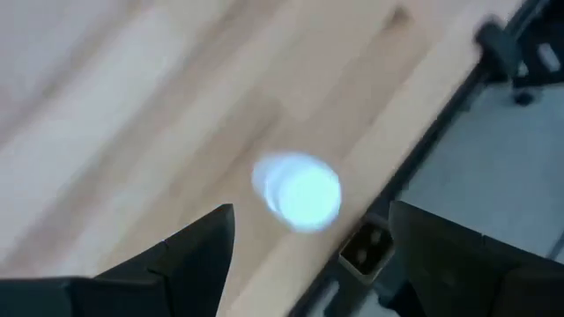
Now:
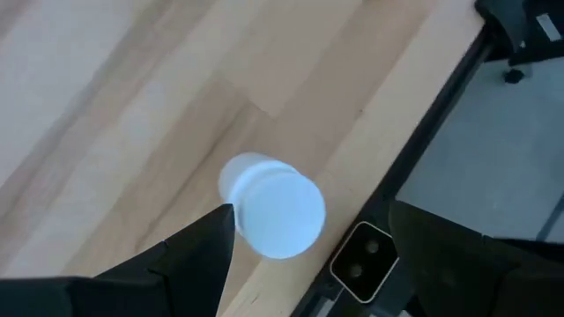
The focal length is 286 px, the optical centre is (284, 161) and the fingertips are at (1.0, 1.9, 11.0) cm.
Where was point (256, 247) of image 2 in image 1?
[290, 219]
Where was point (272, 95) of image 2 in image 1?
[300, 103]
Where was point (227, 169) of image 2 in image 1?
[260, 162]
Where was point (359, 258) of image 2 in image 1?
[365, 244]
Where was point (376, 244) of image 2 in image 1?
[379, 234]
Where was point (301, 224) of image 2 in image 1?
[323, 202]
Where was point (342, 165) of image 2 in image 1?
[355, 164]
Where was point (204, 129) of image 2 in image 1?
[244, 128]
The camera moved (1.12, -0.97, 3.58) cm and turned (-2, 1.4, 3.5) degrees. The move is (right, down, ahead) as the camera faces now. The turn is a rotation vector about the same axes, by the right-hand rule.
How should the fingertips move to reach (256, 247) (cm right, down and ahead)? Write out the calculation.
In image 1: (290, 219)
Lens distortion: small
Corrected for the turn = (290, 219) rotated by (2, -1.4, -3.5) degrees = (286, 208)
Disparity in y = 208 - 247 = -39 px
Pixels from centre = 208 - 161 = 47 px
Depth = (focal length * move down - pixels from centre * move ahead) / disparity = (286 * (-0.97) - 47 * 3.58) / (-39) = (-277.42 - 168.26) / (-39) = -445.68 / (-39) = 11.4 cm
Right of the camera = (x - centre x) * depth / focal length = (256 - 284) * 11.4 / 286 = -1.1 cm
Down from the camera = (y - centre y) * depth / focal length = (247 - 161) * 11.4 / 286 = 3.4 cm
Offset = (right, down, depth) - fingertips = (-1.1, 3.4, 11.4) - (1.0, 1.9, 11.0) = (-2.1, 1.5, 0.4) cm
Would closing now pinch that exact spot? maybe
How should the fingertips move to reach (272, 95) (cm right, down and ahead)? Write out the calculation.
In image 1: (300, 103)
Lens distortion: small
Corrected for the turn = (300, 103) rotated by (2, -1.4, -3.5) degrees = (289, 92)
Disparity in x = 289 - 272 = 17 px
Pixels from centre = 289 - 284 = 5 px
Depth = (focal length * move right - pixels from centre * move ahead) / disparity = (286 * 1.12 - 5 * 3.58) / 17 = (320.32 - 17.9) / 17 = 302.42 / 17 = 17.8 cm
Right of the camera = (x - centre x) * depth / focal length = (272 - 284) * 17.8 / 286 = -0.7 cm
Down from the camera = (y - centre y) * depth / focal length = (95 - 161) * 17.8 / 286 = -4.1 cm
Offset = (right, down, depth) - fingertips = (-0.7, -4.1, 17.8) - (1.0, 1.9, 11.0) = (-1.7, -6.0, 6.8) cm
Would closing now pinch that exact spot? no
